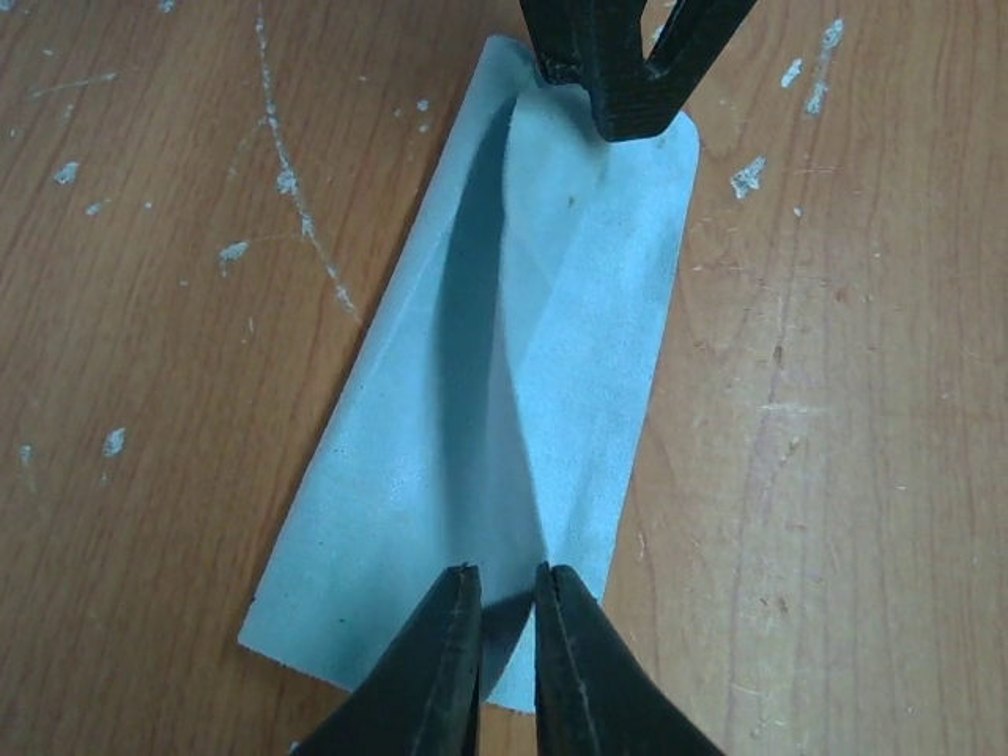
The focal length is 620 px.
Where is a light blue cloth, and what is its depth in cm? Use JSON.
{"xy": [481, 437], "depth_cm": 12.7}
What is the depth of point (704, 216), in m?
0.146
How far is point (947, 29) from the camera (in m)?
0.161
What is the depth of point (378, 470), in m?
0.122
